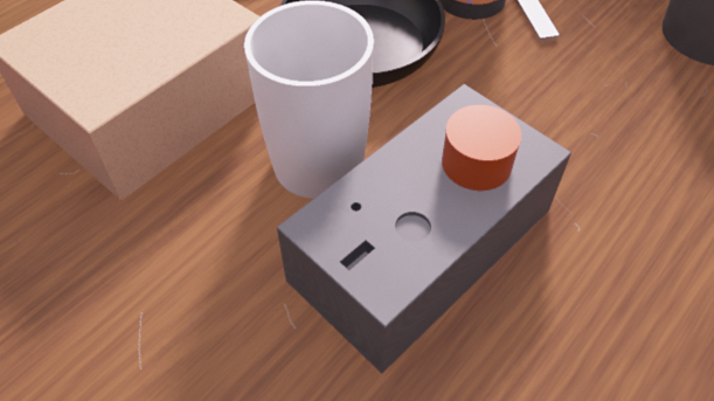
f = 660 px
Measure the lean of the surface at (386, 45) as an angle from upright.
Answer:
90°.
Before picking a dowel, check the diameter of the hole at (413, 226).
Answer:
1.8 cm.
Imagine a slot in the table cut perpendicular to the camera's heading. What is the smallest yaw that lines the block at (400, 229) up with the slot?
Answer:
45°.
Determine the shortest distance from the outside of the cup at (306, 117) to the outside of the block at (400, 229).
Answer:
1.8 cm.
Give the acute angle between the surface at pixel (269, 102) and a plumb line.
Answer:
1°.
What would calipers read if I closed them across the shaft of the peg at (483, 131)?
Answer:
3.8 cm.
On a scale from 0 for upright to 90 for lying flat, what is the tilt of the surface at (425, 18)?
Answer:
32°.
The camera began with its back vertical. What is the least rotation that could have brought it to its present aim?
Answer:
54°.
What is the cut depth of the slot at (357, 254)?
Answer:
1.1 cm.
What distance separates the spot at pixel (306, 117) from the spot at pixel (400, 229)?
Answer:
7.6 cm.
